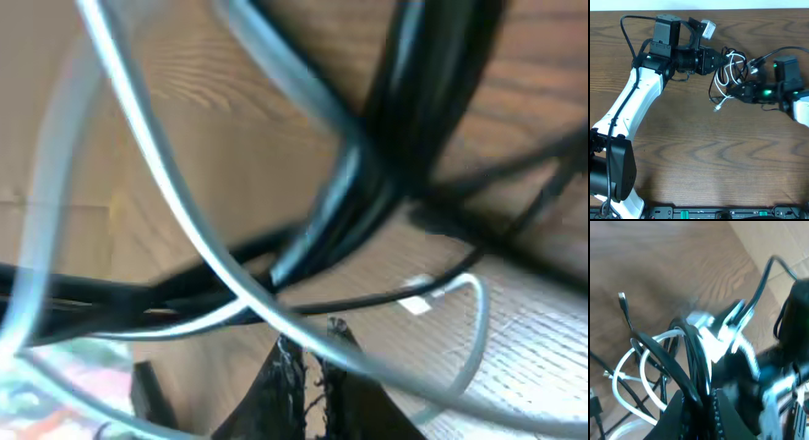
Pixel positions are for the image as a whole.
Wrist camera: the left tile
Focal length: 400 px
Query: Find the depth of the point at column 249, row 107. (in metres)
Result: 0.36 m.
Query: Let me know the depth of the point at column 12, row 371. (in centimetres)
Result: 87 cm.
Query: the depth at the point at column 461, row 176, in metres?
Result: 0.18 m.
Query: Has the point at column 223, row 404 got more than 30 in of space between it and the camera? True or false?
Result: False.
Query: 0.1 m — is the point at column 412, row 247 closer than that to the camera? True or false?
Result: False.
